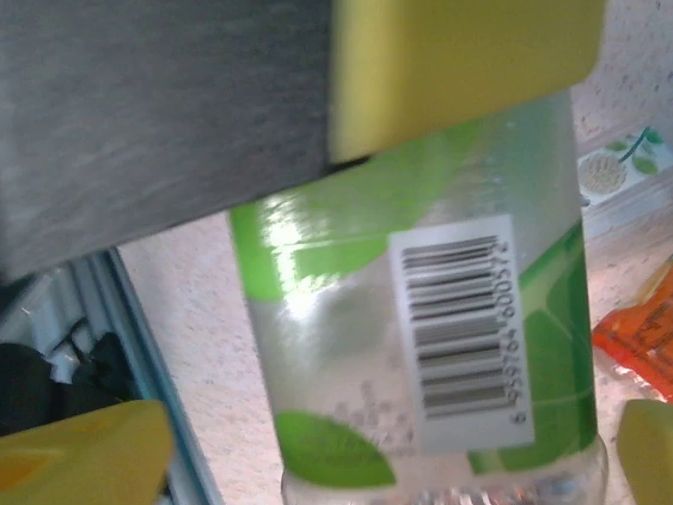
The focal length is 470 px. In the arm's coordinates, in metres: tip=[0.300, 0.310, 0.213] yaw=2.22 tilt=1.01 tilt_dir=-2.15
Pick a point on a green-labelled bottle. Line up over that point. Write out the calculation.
Green-labelled bottle: at (418, 318)
Going straight down, the gripper lands at: (391, 424)
Error right in the image ≈ 0.019 m
Error up in the image ≈ 0.012 m
Image right, in the arm's axes = (cos(yaw), sin(yaw)) = (cos(2.22), sin(2.22)) = (-0.605, 0.797)
Image up, in the arm's axes = (-sin(yaw), cos(yaw)) = (-0.797, -0.605)
Move = error right × image right + error up × image up = 0.019 × (-0.605, 0.797) + 0.012 × (-0.797, -0.605) = (-0.021, 0.008) m
New position = tip + move = (0.300, 0.310) + (-0.021, 0.008) = (0.279, 0.318) m
Distance to move = √((-0.021)² + 0.008²) = 0.022 m
Lined up before moving (within 0.02 m)? 0.022 ≥ 0.02, so no
